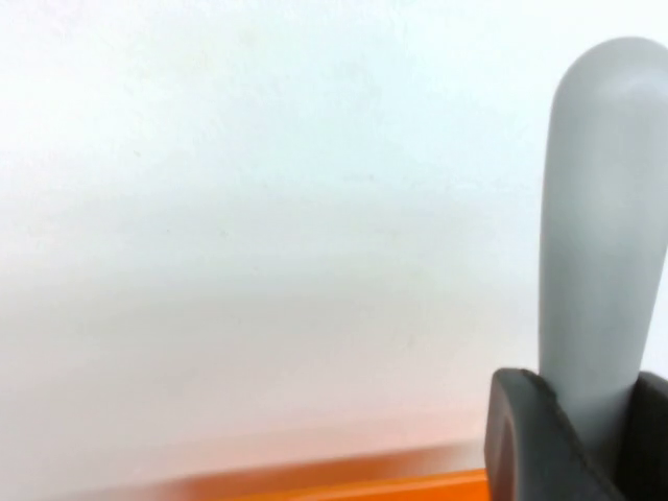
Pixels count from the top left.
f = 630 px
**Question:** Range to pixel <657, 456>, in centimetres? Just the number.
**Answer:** 9.8

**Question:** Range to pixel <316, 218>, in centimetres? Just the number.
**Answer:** 22.7

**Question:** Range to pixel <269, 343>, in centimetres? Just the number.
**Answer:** 25.0

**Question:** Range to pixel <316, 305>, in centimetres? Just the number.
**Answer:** 24.7

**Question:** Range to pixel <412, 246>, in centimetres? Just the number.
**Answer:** 24.4

